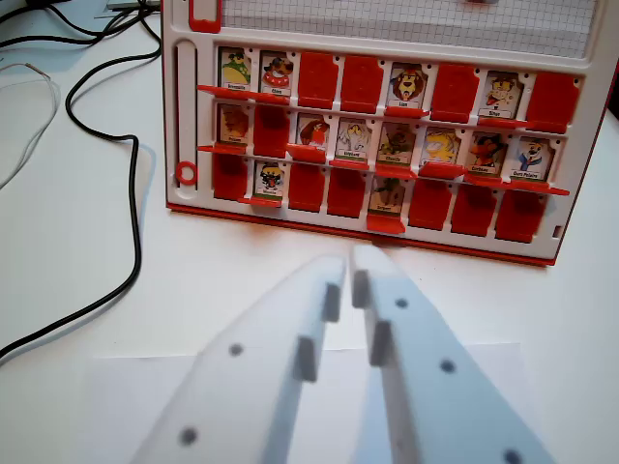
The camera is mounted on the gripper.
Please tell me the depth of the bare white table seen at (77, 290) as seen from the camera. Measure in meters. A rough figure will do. Along the camera's viewing axis, the bare white table seen at (77, 290) is 0.26 m out.
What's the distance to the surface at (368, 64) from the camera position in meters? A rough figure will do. The range from the camera to the surface at (368, 64) is 0.23 m.
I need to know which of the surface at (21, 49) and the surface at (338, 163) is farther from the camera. Comparing the surface at (21, 49) with the surface at (338, 163), the object at greater depth is the surface at (21, 49).
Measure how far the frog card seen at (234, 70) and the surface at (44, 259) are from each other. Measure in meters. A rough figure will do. Straight-line distance, the frog card seen at (234, 70) to the surface at (44, 259): 0.21 m.
